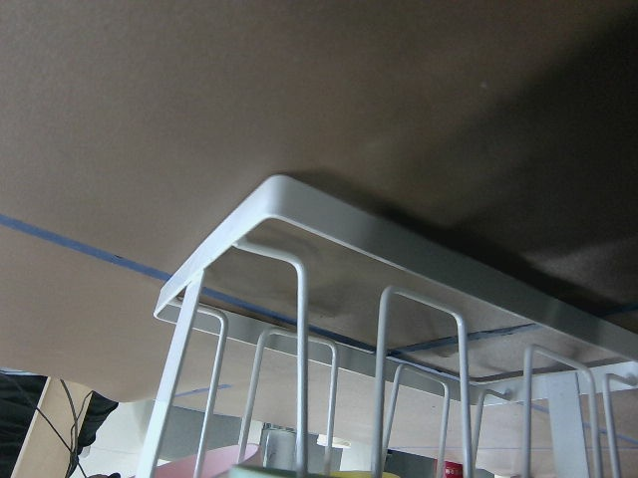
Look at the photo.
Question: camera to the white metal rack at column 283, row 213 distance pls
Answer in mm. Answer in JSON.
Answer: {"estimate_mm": 131}

